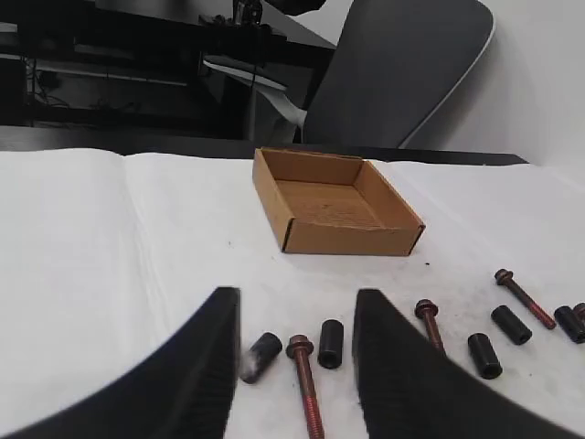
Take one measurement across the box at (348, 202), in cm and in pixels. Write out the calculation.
True span ≈ 16.6 cm
Opposite edges: (261, 200), (407, 204)
Span in pixels = √((407 - 261)² + (204 - 200)²) = 146 px
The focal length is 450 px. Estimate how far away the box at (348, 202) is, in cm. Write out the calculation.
Depth = focal length × true span / span in pixels = 450 × 16.6 / 146 = 51.2 cm
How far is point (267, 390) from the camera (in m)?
0.301
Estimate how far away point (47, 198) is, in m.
0.420
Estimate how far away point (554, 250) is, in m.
0.589
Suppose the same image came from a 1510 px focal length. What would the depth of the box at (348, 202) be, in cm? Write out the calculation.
Depth = focal length × true span / span in pixels = 1510 × 16.6 / 146 = 171.7 cm
